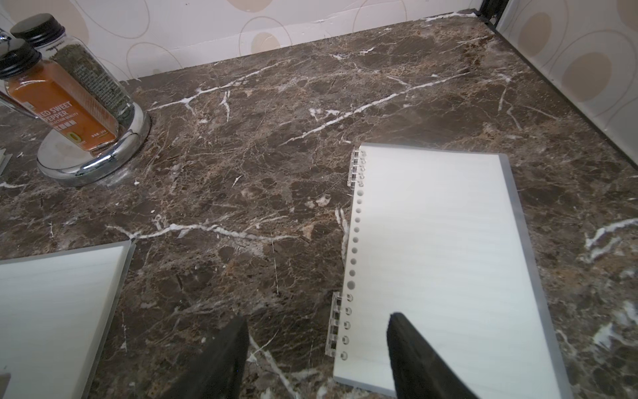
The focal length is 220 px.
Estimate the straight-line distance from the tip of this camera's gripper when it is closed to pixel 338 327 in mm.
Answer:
95

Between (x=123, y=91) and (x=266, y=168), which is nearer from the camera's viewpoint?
(x=266, y=168)

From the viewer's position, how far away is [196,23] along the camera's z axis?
0.399 m

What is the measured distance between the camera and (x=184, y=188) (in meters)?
0.272

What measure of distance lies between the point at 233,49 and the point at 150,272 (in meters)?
0.401

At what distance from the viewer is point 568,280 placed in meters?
0.178

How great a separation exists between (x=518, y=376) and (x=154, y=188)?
38.6 centimetres

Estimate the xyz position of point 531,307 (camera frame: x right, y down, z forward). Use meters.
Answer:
(0.163, 0.078, 0.169)

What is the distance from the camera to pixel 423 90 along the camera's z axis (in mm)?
305

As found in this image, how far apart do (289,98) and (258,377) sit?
31.1 centimetres

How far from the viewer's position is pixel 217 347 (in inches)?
2.90

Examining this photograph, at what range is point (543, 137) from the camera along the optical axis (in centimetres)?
24.5

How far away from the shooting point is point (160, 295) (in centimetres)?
21.2

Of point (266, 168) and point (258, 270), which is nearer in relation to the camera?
point (258, 270)

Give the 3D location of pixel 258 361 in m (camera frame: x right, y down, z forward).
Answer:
(-0.047, 0.121, 0.177)

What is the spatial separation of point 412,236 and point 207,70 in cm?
42.2

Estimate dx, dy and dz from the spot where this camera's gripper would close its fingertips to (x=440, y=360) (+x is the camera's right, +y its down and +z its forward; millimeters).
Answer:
(37, -4, -27)

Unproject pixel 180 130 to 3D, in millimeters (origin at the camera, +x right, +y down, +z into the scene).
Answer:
(-201, -93, 327)

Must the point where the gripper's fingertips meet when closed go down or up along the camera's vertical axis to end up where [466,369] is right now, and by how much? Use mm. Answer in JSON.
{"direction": "down", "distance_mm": 63}

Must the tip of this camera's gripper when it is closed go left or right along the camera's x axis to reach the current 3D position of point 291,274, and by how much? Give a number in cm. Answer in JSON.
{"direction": "left", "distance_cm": 2.4}

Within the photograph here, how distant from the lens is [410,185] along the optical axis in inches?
9.07

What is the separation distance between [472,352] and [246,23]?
1.740 ft

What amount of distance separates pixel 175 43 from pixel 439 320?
565 mm

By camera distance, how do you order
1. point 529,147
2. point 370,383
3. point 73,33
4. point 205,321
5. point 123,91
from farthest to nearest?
point 73,33, point 123,91, point 529,147, point 205,321, point 370,383

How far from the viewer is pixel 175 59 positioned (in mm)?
437

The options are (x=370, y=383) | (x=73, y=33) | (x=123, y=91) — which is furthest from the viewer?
(x=73, y=33)

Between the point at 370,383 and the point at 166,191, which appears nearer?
the point at 370,383
